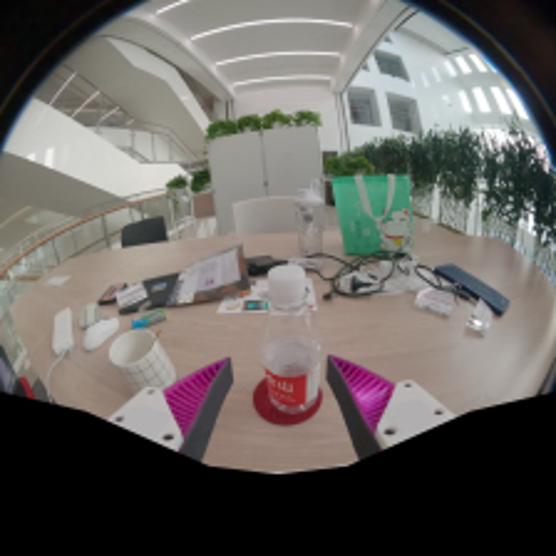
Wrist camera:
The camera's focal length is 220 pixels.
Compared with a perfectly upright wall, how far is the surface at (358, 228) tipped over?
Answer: 1 degree.
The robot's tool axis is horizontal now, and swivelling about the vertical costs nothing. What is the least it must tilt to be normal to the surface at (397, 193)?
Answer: 4 degrees.
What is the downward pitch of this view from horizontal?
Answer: 26 degrees.
